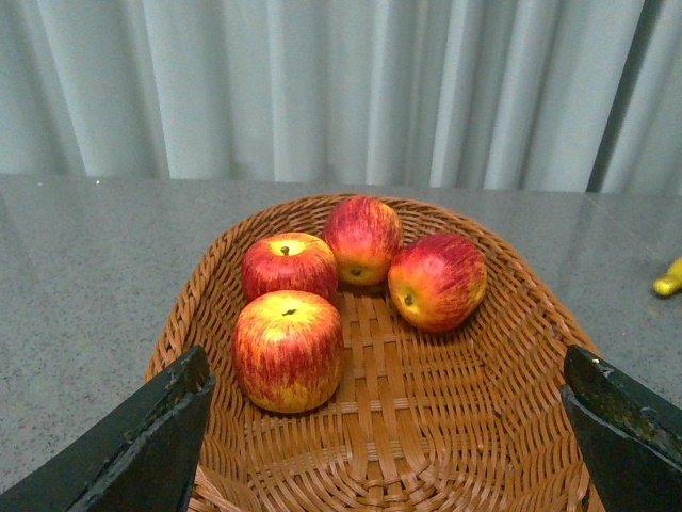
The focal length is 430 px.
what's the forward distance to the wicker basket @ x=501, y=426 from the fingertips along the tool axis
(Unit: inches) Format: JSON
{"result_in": 3.6}
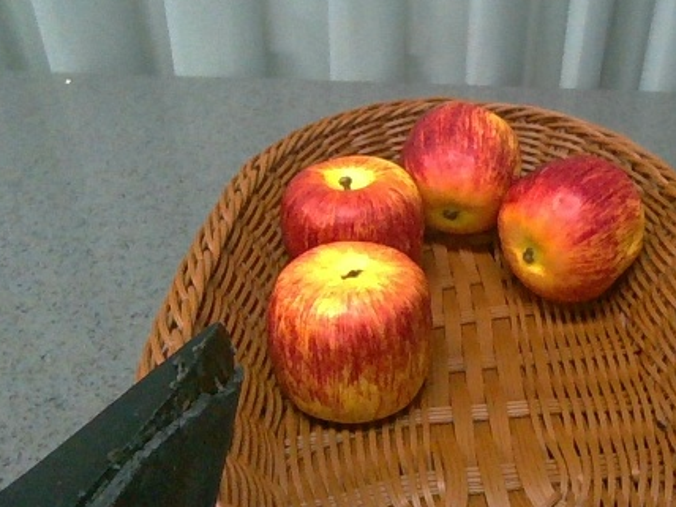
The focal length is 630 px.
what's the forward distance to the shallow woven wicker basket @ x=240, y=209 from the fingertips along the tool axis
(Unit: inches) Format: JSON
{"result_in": 7.5}
